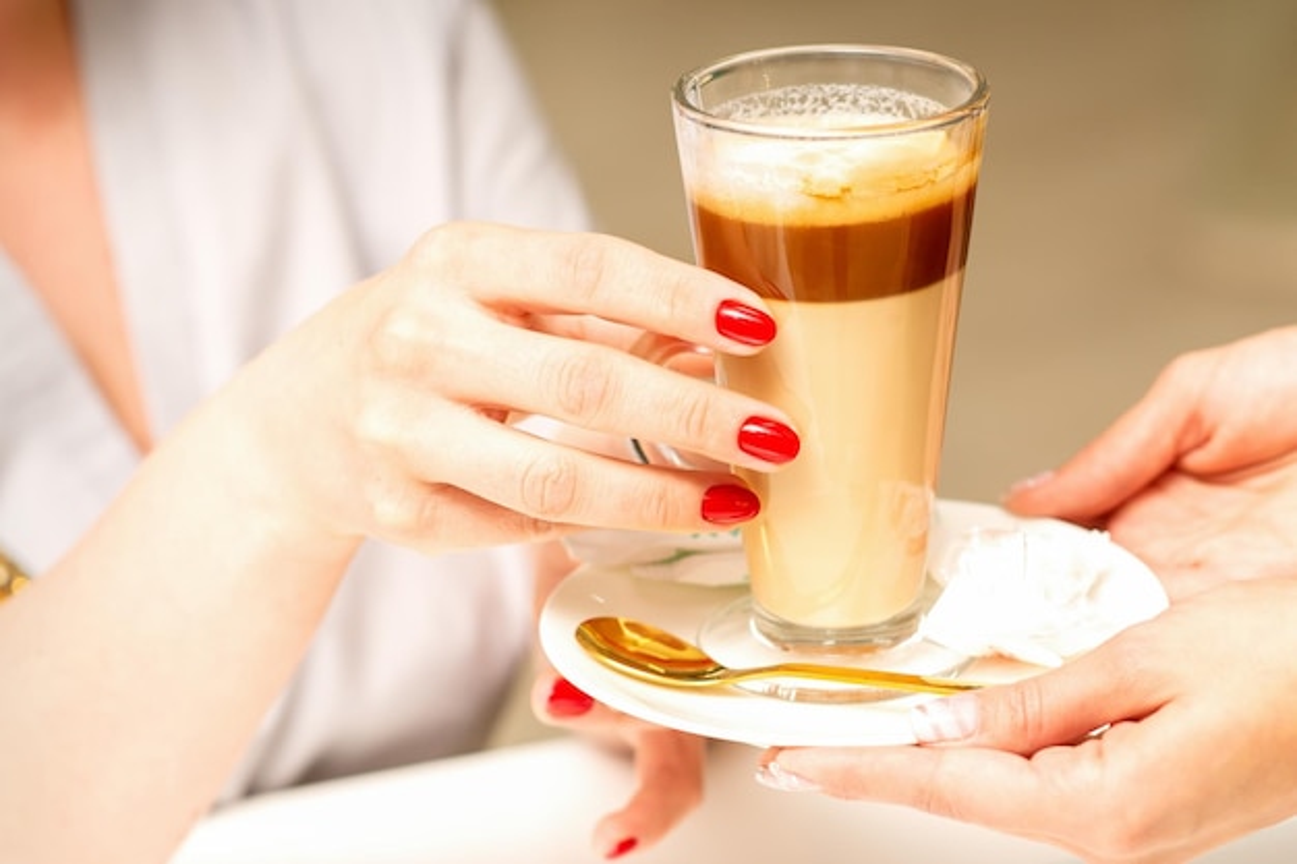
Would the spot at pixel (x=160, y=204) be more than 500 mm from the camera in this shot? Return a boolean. true
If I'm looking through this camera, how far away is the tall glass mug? 519 mm
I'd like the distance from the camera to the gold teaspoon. 537 mm
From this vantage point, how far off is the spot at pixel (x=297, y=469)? 544 mm
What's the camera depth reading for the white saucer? 531 mm
